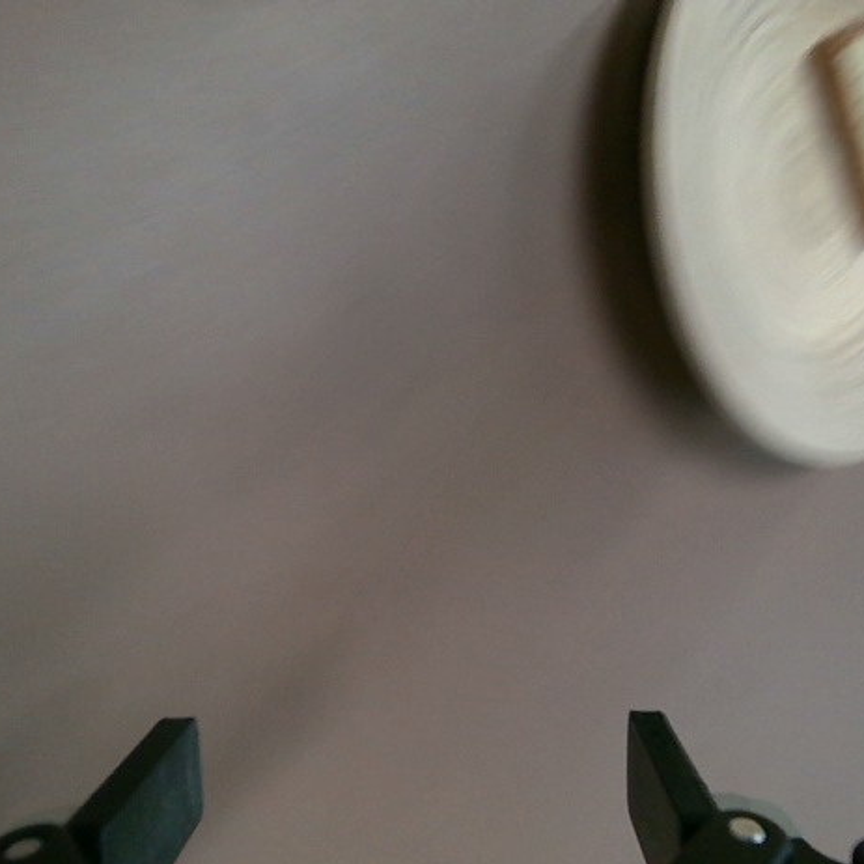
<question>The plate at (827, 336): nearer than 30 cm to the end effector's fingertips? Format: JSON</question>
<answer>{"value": false}</answer>
